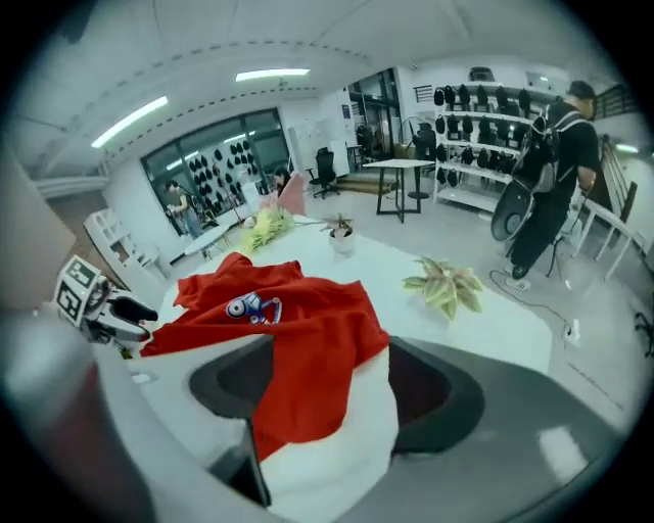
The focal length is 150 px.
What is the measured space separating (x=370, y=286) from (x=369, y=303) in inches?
1.68

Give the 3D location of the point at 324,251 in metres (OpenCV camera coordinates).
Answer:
(-0.005, -0.023, 0.369)

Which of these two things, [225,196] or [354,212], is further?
[225,196]

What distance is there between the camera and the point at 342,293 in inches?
9.28

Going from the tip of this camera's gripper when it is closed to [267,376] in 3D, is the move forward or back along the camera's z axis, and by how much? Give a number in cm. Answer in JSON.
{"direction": "back", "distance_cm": 3.2}

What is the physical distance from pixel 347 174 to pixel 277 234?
4724mm

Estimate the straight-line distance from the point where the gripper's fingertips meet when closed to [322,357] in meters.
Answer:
0.086

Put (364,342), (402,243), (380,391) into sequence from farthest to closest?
(402,243), (364,342), (380,391)

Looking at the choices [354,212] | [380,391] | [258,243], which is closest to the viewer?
[380,391]

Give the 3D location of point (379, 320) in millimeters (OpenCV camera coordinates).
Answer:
(76, 85, 208)

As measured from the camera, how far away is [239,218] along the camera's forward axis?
3402mm

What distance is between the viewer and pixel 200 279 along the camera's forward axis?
1.172ft

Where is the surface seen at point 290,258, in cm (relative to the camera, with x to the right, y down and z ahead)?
(-8.9, -0.6, 37.8)

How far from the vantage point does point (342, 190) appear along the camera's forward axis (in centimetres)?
377.2

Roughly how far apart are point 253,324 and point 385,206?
2.668 meters

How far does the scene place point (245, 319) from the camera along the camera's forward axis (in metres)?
0.237

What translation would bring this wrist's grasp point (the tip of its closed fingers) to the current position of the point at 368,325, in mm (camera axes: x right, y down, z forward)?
(61, 29, 79)

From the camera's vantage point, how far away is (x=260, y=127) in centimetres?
302.8

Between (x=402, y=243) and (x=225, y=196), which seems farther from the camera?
(x=225, y=196)

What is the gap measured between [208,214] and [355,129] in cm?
500.2

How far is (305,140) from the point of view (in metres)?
3.204

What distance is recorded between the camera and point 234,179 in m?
3.294

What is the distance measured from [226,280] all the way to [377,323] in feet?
0.935

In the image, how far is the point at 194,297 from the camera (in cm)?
32.4

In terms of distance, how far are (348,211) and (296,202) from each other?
43.46 inches

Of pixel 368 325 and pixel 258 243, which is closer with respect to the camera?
pixel 368 325

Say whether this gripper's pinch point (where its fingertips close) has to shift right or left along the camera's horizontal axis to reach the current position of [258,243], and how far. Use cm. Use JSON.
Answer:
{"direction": "left", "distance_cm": 19.2}
